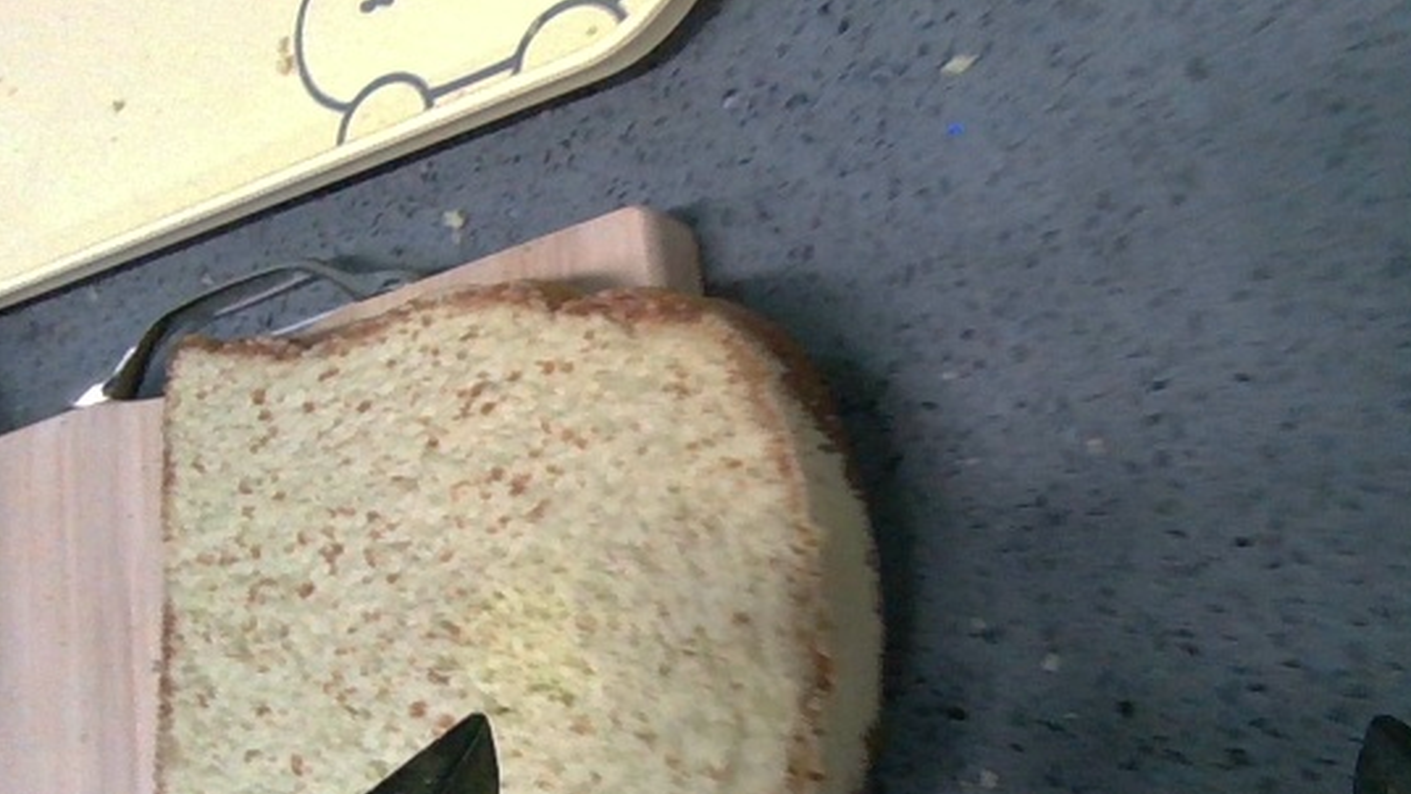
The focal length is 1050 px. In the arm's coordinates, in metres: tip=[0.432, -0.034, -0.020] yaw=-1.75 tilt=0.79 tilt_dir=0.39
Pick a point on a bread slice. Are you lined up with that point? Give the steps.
Bread slice: at (550, 511)
Going straight down, the gripper lands at: (1063, 711)
Error right in the image ≈ -0.067 m
Error up in the image ≈ 0.028 m
Image right, in the arm's axes = (cos(yaw), sin(yaw)) = (cos(-1.75), sin(-1.75)) = (-0.178, -0.984)
Image up, in the arm's axes = (-sin(yaw), cos(yaw)) = (0.984, -0.178)
Move = error right · image right + error up · image up = -0.067 · (-0.178, -0.984) + 0.028 · (0.984, -0.178) = (0.039, 0.061) m
Goal = tip + move = (0.432, -0.034) + (0.039, 0.061) = (0.471, 0.027) m
Distance to move = √(0.039² + 0.061²) = 0.072 m
Lined up (within 0.02 m)? 0.072 ≥ 0.02, so no
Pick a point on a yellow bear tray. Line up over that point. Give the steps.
Yellow bear tray: at (219, 38)
Going straight down, the gripper lands at: (1063, 711)
Error right in the image ≈ -0.200 m
Error up in the image ≈ 0.151 m
Image right, in the arm's axes = (cos(yaw), sin(yaw)) = (cos(-1.75), sin(-1.75)) = (-0.178, -0.984)
Image up, in the arm's axes = (-sin(yaw), cos(yaw)) = (0.984, -0.178)
Move = error right · image right + error up · image up = -0.200 · (-0.178, -0.984) + 0.151 · (0.984, -0.178) = (0.184, 0.170) m
Goal = tip + move = (0.432, -0.034) + (0.184, 0.170) = (0.616, 0.136) m
Distance to move = √(0.184² + 0.170²) = 0.251 m
Already lined up (within 0.02 m)? 0.251 ≥ 0.02, so no
